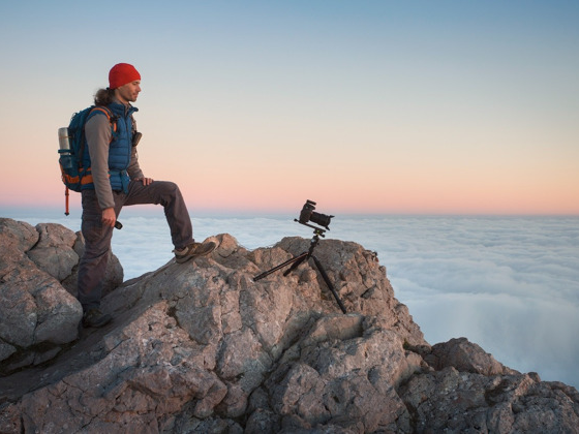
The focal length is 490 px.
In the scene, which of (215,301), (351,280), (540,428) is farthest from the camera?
(351,280)

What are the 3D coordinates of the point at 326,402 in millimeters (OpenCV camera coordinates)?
(477, 2417, 6372)

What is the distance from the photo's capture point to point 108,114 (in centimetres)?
769

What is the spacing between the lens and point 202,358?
21.9 ft

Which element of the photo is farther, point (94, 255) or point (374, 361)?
point (94, 255)

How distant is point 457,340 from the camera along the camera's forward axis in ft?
25.8

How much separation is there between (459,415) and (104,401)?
4541 mm

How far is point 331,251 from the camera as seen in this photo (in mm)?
9609

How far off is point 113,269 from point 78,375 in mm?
4431

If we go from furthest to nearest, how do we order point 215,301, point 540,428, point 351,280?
point 351,280, point 215,301, point 540,428

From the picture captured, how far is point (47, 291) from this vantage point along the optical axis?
775 centimetres

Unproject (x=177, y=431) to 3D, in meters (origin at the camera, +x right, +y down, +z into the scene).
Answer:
(-1.41, 2.70, 6.12)

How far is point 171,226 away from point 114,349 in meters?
2.66

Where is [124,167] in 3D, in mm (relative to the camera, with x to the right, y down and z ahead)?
(-2751, -818, 8111)

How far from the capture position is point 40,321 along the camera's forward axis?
759 centimetres

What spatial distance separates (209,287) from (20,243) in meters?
4.47

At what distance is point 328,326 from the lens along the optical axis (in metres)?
7.41

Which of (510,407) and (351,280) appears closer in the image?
(510,407)

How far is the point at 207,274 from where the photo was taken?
25.6ft

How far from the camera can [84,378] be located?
6093 millimetres

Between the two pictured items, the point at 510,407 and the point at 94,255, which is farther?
the point at 94,255

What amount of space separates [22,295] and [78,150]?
8.05ft

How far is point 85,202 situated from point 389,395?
18.4 feet
